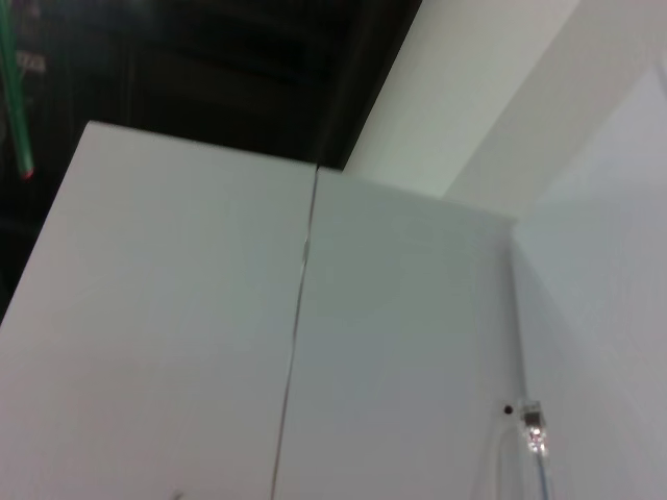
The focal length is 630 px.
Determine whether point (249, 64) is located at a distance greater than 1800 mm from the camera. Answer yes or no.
Yes
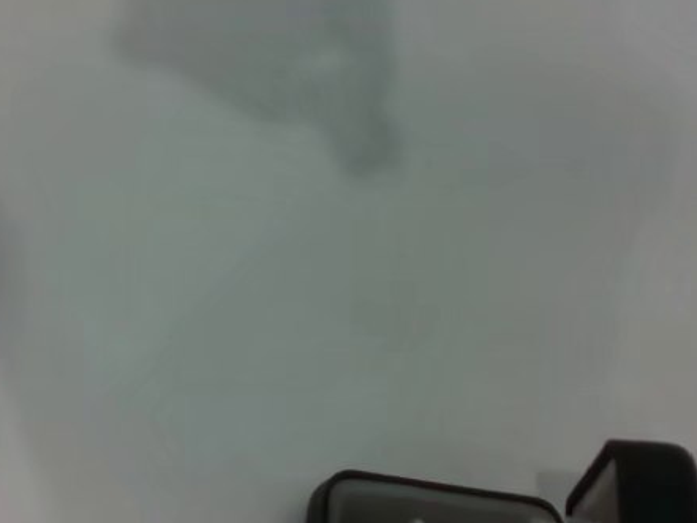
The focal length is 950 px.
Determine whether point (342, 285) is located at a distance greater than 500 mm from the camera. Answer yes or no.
No
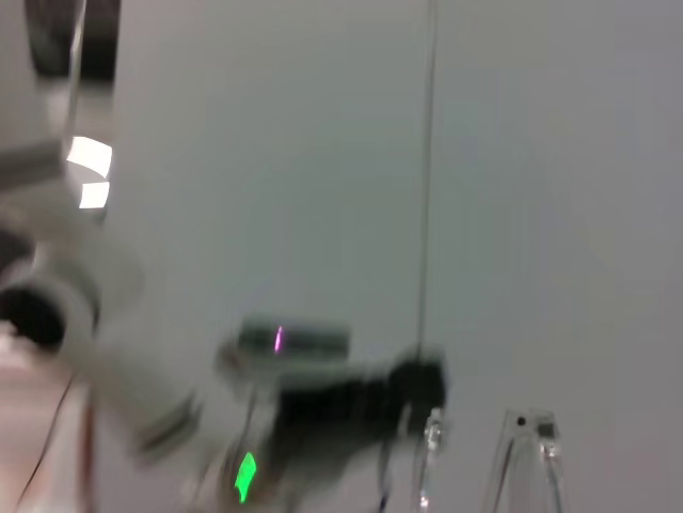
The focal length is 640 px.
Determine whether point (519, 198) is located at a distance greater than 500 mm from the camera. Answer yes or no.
Yes
